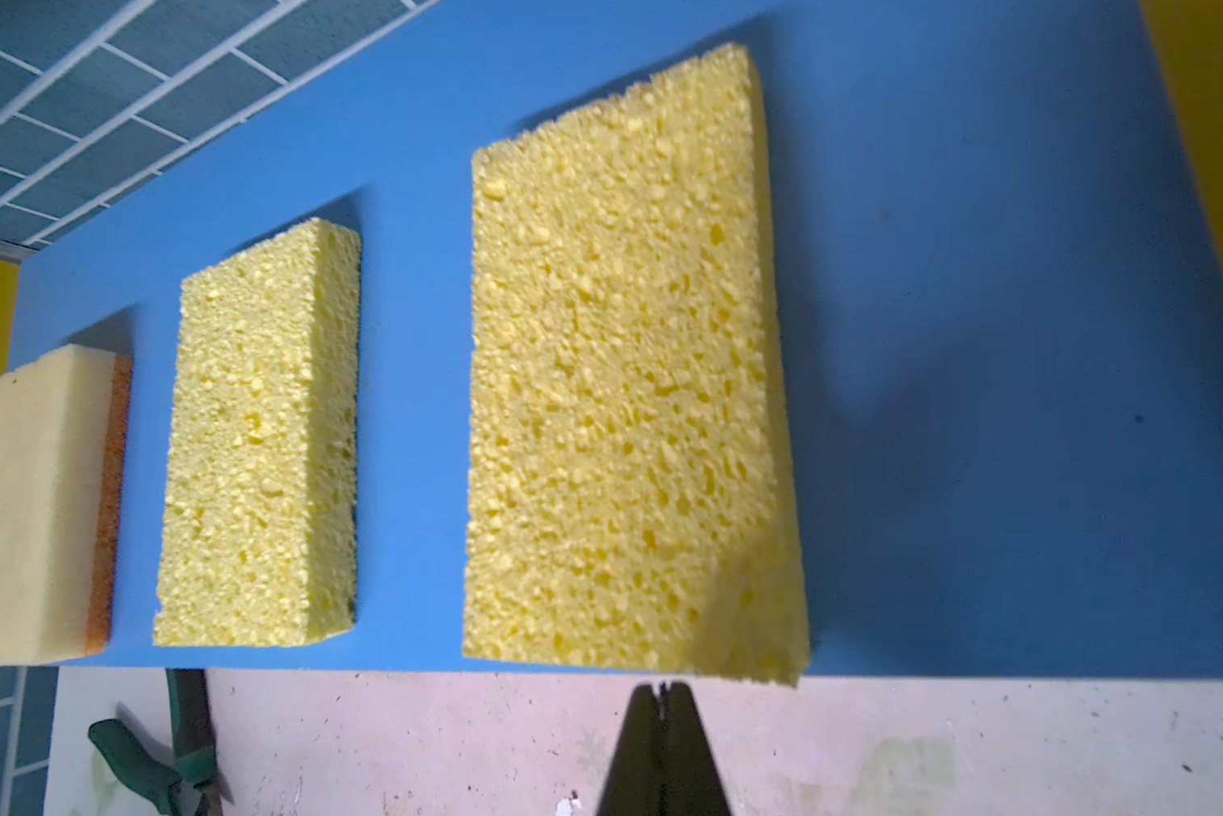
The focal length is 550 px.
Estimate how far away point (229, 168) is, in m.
0.228
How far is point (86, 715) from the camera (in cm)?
49.1
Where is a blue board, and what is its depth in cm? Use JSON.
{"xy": [1050, 521], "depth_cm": 9.7}
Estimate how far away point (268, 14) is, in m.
0.338
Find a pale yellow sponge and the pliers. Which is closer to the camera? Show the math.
Pale yellow sponge: at (633, 521), depth ≈ 11.3 cm
Pliers: at (140, 771), depth ≈ 42.0 cm
Comparison: 11.3 < 42.0
Answer: pale yellow sponge
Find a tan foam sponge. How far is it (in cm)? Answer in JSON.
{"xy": [43, 558], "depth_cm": 20.9}
